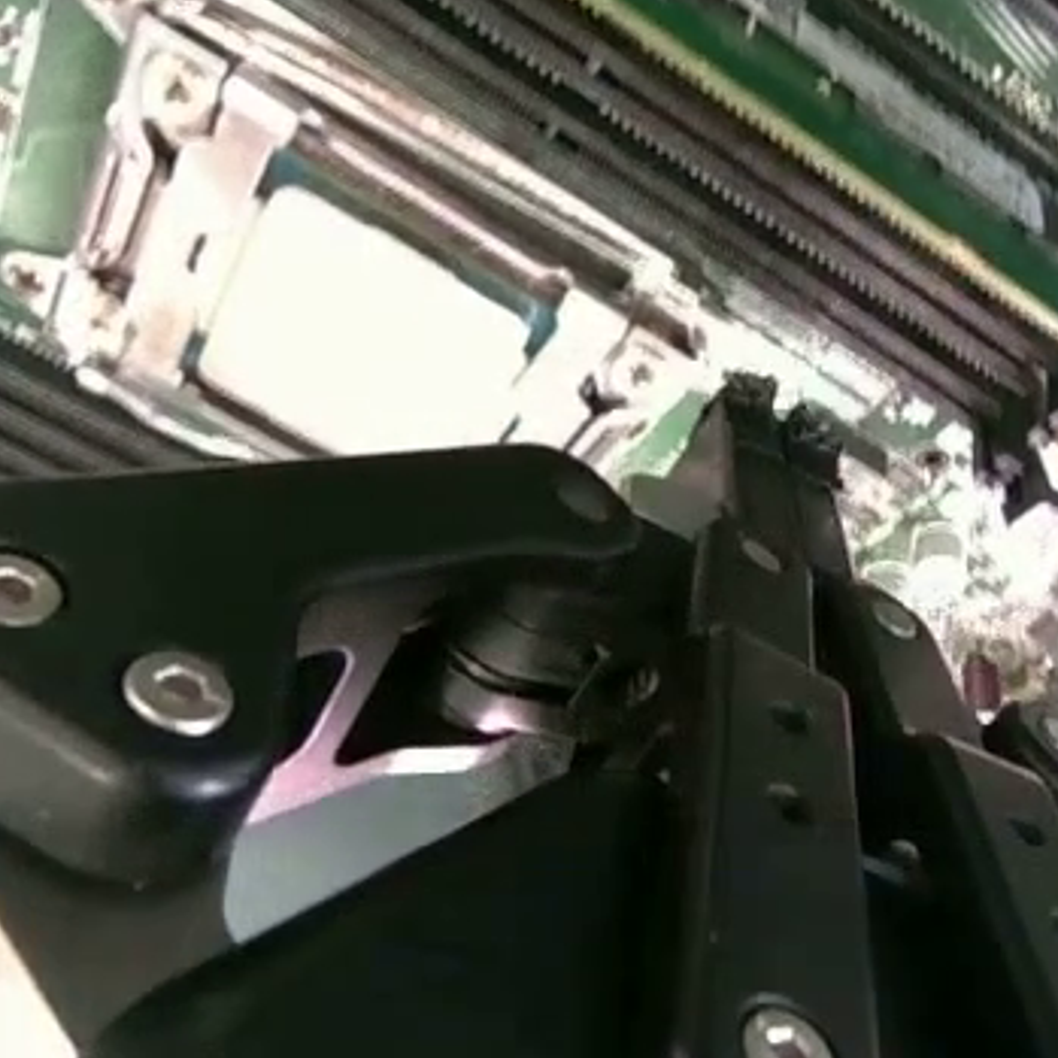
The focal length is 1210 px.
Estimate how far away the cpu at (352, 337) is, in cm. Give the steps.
Real size ≈ 4.2 cm
Endpoints: (235, 279), (506, 414)
Size in pixels = √((506 − 235)² + (414 − 279)²) = 303 px
Distance = focal length × real size / size in pixels = 1210 × 4.2 / 303 = 16.8 cm
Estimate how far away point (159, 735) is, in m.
0.069
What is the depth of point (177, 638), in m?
0.076
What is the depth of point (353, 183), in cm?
15.4
